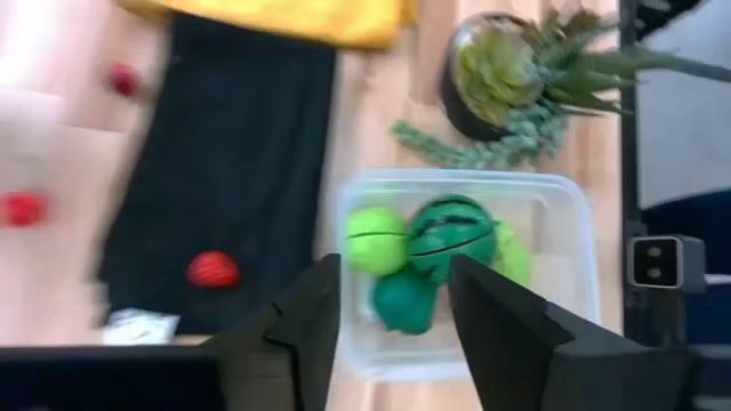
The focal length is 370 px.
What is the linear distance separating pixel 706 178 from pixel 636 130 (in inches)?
61.90

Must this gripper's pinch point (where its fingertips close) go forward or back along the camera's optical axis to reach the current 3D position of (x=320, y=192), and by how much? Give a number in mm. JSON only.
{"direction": "forward", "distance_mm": 181}

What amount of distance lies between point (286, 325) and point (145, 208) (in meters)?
0.257

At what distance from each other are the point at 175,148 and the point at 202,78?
6.1 centimetres

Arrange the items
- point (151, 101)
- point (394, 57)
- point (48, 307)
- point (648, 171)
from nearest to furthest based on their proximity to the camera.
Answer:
point (48, 307) < point (151, 101) < point (394, 57) < point (648, 171)

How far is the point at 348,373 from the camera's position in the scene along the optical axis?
0.286m

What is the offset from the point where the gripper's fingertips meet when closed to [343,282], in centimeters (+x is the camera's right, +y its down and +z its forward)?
(-3.0, 3.9, 18.1)

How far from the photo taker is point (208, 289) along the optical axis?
0.268 m

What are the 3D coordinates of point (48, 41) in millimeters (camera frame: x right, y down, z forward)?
(-245, -128, 281)

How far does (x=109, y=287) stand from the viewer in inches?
10.22

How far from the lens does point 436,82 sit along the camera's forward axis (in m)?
0.342

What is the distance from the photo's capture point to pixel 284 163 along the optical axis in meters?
0.290

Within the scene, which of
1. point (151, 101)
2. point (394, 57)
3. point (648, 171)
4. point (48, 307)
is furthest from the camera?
point (648, 171)

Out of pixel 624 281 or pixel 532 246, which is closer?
pixel 532 246

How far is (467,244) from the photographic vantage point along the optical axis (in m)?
0.233

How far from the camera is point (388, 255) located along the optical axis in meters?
0.263

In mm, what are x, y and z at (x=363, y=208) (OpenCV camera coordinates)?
(-3, 0, 280)

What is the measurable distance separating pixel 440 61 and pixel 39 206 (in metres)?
0.341

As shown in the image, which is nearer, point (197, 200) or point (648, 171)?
point (197, 200)

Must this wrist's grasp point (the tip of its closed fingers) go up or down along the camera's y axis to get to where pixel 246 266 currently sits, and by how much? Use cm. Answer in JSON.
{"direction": "down", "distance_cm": 2.4}

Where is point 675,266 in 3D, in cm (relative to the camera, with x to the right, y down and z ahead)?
(25.3, 4.8, 30.1)

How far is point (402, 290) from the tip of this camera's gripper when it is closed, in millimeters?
159

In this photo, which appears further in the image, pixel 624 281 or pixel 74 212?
pixel 624 281

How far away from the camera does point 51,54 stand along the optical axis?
0.280m

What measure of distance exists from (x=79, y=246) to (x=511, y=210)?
0.334 metres

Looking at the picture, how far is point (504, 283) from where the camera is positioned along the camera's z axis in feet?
0.276

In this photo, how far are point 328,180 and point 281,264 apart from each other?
3.06 inches
